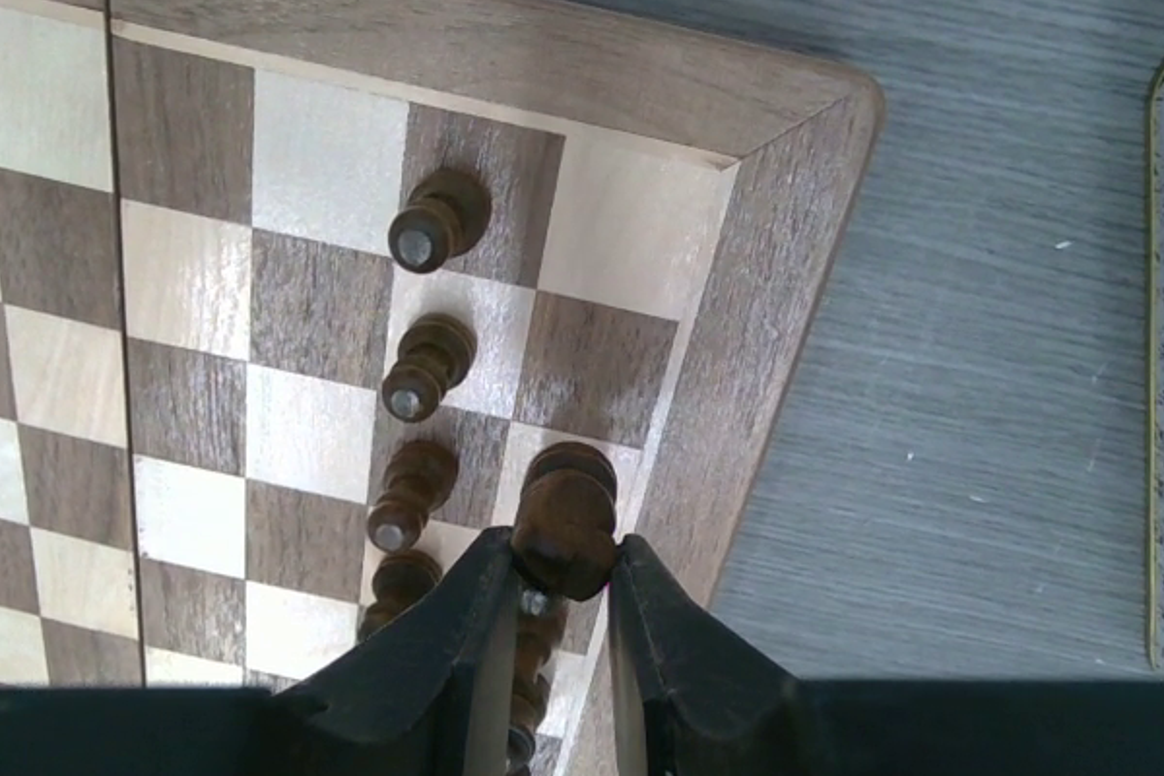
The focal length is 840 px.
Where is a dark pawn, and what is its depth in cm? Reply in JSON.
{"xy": [439, 342], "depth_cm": 17.0}
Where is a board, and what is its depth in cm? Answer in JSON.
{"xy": [125, 177], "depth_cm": 16.9}
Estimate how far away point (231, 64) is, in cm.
15.6
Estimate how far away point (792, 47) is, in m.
0.169
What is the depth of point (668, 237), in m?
0.164
